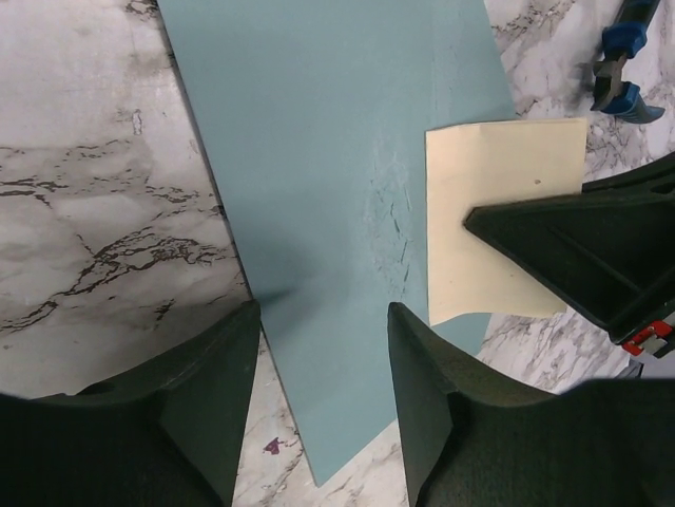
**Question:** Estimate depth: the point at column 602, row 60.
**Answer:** 26.4 centimeters

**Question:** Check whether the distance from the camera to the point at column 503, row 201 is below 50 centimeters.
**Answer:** Yep

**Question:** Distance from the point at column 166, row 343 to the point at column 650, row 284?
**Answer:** 19.5 centimeters

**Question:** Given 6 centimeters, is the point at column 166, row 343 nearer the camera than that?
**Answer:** Nope

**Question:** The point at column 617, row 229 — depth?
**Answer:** 17.9 centimeters

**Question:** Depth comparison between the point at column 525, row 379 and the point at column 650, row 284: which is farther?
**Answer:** The point at column 525, row 379

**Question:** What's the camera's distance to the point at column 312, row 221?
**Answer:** 15.9 centimeters

